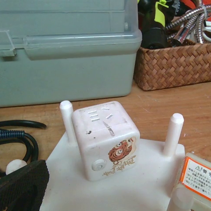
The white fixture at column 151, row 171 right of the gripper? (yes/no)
yes
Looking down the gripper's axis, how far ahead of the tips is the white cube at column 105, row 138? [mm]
50 mm
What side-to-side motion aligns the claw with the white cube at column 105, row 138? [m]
0.021 m left
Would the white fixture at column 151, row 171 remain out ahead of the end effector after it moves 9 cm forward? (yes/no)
no
